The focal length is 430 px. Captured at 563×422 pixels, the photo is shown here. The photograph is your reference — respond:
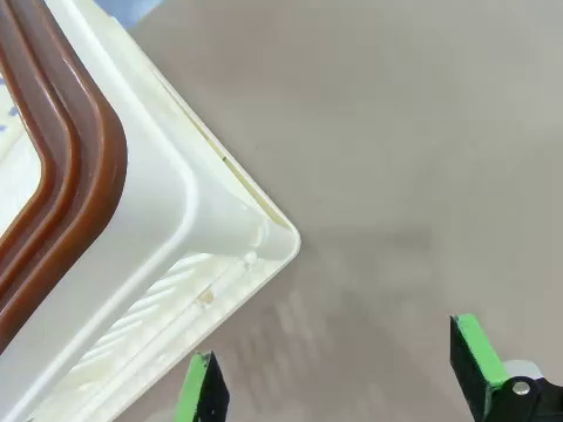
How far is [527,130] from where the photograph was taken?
0.25 meters

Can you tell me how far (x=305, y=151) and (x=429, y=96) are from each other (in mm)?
91

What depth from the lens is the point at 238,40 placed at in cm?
28.6

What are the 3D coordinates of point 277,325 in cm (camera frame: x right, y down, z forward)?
(-0.3, 6.9, 25.0)

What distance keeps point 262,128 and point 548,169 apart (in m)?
0.19

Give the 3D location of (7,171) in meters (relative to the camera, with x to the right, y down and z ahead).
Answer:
(-0.231, -0.032, 0.306)

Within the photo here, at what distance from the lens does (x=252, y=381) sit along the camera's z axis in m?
0.25

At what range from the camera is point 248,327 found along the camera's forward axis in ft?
0.83

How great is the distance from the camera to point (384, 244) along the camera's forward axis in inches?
9.86

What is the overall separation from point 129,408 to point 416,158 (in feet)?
0.82

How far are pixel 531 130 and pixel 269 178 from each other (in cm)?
18.0

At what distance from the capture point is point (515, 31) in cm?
26.2

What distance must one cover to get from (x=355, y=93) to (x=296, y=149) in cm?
5.5

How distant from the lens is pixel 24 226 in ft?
0.34

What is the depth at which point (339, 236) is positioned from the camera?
0.26 m

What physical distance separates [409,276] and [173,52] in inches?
8.87

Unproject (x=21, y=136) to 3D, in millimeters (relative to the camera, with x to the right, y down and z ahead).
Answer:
(-219, -61, 308)

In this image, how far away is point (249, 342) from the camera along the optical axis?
0.822ft
